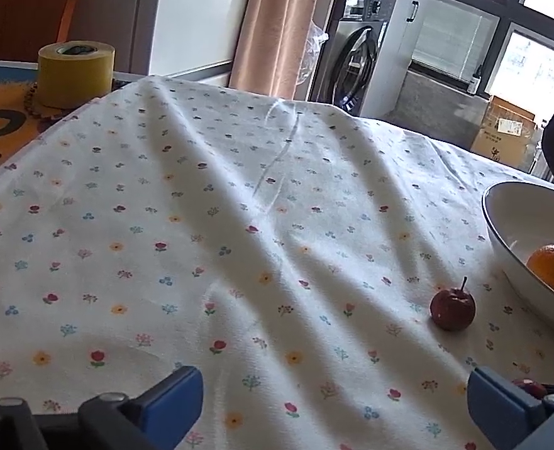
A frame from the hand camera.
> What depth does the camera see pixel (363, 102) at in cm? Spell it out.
Two hundred twenty-three centimetres
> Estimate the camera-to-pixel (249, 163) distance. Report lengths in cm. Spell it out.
Thirty-seven centimetres
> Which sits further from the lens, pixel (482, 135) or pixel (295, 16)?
Pixel (482, 135)
